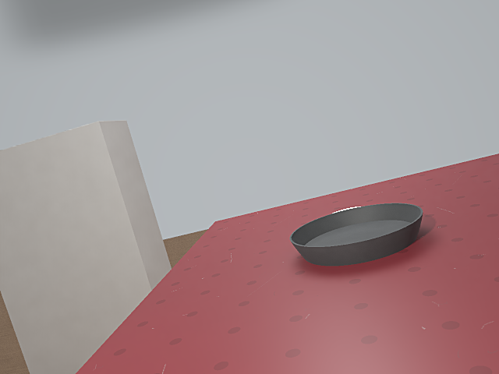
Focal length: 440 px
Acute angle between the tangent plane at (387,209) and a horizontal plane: 69 degrees
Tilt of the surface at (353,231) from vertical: 90 degrees
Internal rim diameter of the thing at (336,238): 14.3 cm
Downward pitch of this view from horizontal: 7 degrees
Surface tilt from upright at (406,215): 24 degrees
